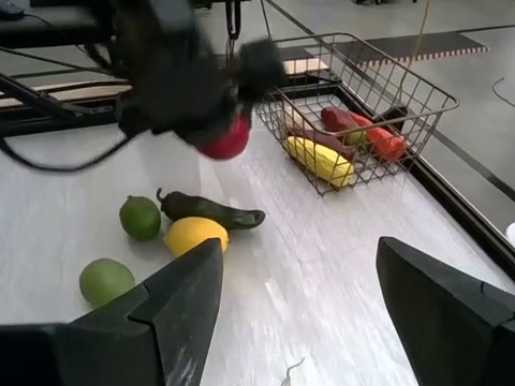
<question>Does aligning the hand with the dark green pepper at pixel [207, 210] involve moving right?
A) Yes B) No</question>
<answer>B) No</answer>
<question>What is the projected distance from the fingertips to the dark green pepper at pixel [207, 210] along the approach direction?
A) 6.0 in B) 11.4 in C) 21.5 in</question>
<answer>B) 11.4 in</answer>
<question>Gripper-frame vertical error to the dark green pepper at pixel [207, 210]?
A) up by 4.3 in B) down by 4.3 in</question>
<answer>B) down by 4.3 in</answer>
